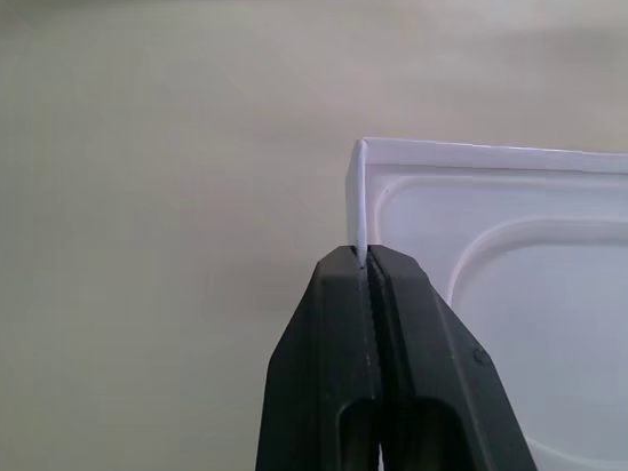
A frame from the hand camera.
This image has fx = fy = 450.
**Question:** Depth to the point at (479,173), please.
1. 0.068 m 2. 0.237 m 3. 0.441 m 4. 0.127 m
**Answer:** 4

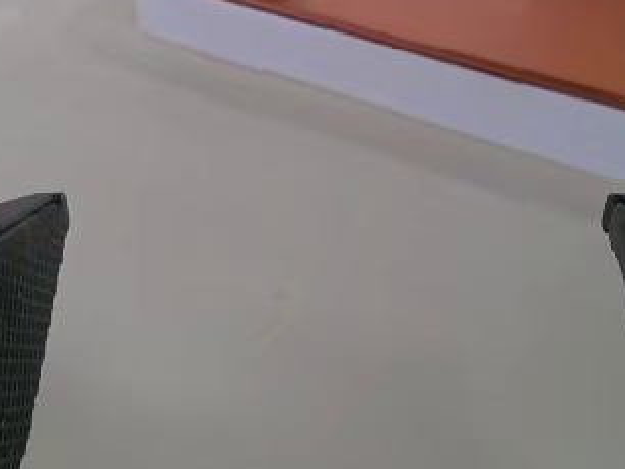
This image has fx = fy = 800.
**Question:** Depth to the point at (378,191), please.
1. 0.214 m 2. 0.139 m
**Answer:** 1

